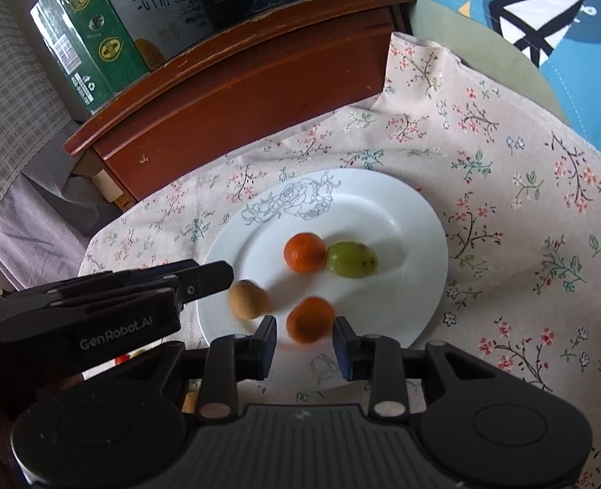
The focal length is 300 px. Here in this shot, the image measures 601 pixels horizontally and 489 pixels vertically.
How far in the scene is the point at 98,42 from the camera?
0.22 metres

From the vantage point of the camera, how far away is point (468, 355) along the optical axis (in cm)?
7.4

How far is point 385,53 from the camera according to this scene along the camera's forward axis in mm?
299

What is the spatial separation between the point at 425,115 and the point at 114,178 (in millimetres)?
441

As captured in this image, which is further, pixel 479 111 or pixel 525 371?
pixel 479 111

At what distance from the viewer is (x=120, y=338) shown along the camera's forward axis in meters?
0.09

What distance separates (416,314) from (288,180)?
18.7 centimetres

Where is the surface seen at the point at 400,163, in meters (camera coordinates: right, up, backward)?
(0.096, 0.078, -0.268)

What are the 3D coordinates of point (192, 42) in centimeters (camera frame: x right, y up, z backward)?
(-17.2, 32.4, -37.2)

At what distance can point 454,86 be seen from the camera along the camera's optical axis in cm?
22.8

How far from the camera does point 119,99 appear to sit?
279mm

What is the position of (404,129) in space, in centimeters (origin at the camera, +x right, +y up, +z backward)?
(11.8, 13.2, -30.7)

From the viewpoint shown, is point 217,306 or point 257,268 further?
point 257,268

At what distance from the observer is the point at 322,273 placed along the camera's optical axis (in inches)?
8.92

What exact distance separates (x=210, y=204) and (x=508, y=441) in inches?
14.06

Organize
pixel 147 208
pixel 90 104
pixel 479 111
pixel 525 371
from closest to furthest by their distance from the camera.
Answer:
pixel 525 371 → pixel 479 111 → pixel 90 104 → pixel 147 208

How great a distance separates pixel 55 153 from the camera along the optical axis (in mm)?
454

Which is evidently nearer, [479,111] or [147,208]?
[479,111]

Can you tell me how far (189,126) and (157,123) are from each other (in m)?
0.04

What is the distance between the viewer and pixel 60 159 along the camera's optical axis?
463 mm

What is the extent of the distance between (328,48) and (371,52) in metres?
0.05

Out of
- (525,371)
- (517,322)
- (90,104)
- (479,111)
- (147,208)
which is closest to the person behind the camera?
(525,371)

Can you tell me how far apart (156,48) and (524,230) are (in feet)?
1.41
